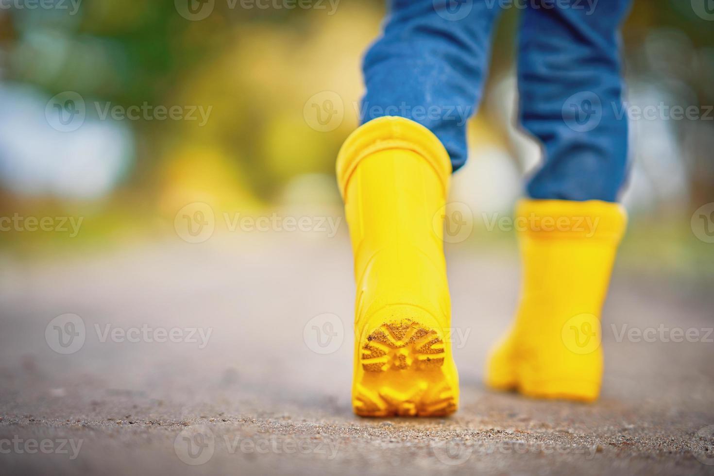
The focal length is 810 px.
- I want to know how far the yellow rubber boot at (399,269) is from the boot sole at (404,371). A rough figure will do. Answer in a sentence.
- The straight-line distance between the yellow rubber boot at (399,269) and the boot sole at (404,371) is 3 inches.
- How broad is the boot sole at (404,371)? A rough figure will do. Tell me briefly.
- For the boot sole at (404,371), the width is 3 inches.
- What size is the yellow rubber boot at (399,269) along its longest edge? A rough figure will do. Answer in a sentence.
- Lengthwise, the yellow rubber boot at (399,269) comes in at around 9 inches.
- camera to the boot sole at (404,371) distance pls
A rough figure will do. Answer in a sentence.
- Measured from the camera, the boot sole at (404,371) is 23 inches away.
